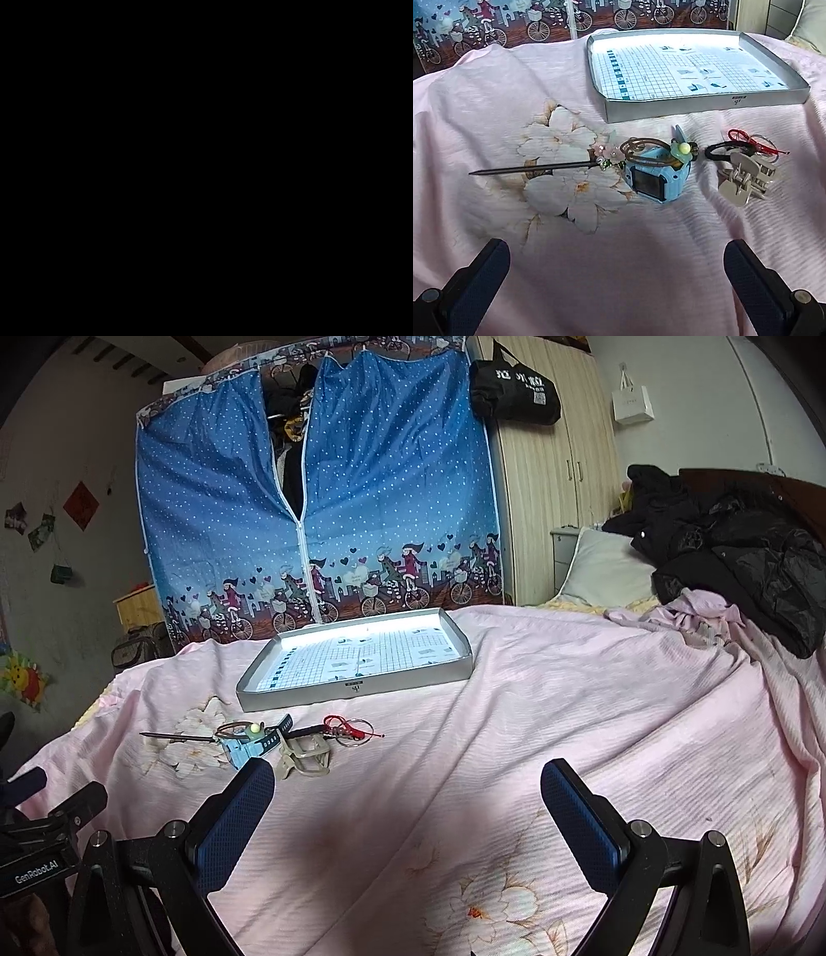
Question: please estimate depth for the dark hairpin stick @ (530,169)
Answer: 25.3 cm

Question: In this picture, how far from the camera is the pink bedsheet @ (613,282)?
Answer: 16.9 cm

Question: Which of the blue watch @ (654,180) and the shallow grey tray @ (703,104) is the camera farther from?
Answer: the shallow grey tray

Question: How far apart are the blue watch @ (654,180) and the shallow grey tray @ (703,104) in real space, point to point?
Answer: 15.1 cm

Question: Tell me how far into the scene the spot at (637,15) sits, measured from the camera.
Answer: 94.7 cm

